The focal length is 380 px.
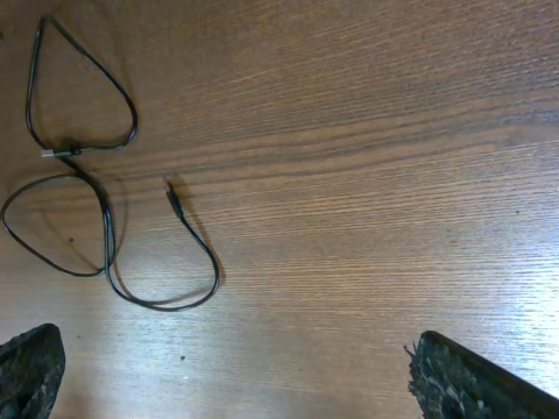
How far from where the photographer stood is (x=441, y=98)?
0.703ft

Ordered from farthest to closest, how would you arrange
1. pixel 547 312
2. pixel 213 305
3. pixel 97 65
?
1. pixel 213 305
2. pixel 97 65
3. pixel 547 312

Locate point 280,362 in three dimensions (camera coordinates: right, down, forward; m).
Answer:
(0.000, 0.125, 0.309)

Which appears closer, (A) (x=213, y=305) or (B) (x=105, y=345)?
(A) (x=213, y=305)

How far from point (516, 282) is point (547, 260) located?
0.067ft

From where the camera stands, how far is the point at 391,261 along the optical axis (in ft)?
0.833

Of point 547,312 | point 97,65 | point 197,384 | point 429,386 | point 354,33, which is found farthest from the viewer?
point 197,384

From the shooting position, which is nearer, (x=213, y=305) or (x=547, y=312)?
(x=547, y=312)

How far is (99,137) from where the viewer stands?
28.6cm

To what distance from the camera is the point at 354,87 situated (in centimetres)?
22.4

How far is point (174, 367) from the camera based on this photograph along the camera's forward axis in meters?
0.348

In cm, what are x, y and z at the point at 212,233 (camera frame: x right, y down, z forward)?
(-5.2, 1.8, 28.6)

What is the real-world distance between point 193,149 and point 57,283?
0.722 feet

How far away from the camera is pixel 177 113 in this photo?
0.855 feet

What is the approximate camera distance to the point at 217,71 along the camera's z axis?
0.243 meters

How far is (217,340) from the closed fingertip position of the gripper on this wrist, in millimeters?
243

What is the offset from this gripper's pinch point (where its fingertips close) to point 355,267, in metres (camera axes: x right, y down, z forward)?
(0.060, 0.004, 0.168)

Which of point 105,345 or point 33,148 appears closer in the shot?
point 33,148

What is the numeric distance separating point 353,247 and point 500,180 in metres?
0.091

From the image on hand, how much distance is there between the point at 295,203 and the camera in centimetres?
25.9

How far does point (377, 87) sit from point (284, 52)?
0.059 metres

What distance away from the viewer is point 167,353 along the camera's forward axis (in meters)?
0.345

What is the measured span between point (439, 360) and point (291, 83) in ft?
0.609

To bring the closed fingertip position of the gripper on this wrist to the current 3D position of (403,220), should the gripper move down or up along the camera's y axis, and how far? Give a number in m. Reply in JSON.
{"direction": "up", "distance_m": 0.028}

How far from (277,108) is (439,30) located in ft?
0.316

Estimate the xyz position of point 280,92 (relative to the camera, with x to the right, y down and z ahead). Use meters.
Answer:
(0.000, -0.073, 0.237)

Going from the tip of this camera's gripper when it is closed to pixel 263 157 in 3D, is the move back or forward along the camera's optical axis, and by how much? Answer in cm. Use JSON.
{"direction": "forward", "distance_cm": 16.0}
